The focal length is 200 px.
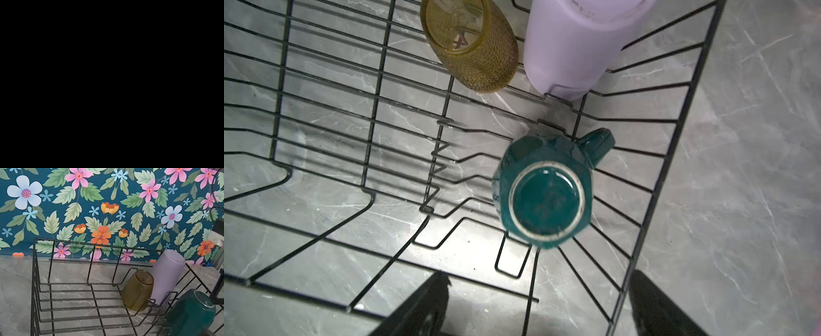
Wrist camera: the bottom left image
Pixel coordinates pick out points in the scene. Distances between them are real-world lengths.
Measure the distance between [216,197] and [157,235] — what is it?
0.831 feet

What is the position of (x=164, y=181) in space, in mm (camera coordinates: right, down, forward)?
(168, -216, 627)

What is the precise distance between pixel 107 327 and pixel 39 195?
1.198 feet

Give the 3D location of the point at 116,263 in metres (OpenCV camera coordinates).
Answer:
(0.011, 0.033, 0.666)

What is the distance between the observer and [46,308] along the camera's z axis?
1.571 feet

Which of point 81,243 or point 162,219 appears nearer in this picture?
point 81,243

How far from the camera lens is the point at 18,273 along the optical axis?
526 mm

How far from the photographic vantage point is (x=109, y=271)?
0.657 meters

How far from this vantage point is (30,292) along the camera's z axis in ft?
1.628

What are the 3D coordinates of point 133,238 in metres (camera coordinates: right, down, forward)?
(0.073, -0.048, 0.722)

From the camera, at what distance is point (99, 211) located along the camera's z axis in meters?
0.613

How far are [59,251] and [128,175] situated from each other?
31.5cm

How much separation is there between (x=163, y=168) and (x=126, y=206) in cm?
15.7

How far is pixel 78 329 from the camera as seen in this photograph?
464 millimetres

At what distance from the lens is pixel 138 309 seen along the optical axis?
520 millimetres

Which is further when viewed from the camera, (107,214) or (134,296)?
(107,214)

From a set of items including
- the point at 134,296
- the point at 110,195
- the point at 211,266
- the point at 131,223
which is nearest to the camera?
the point at 134,296

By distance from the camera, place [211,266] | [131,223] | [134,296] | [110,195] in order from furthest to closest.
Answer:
[211,266] > [131,223] > [110,195] > [134,296]

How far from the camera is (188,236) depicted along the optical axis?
2.655ft

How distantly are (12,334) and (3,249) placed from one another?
0.263 meters

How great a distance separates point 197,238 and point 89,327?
1.910 feet

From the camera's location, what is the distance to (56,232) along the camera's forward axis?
0.603 m

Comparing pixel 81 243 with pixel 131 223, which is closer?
pixel 81 243
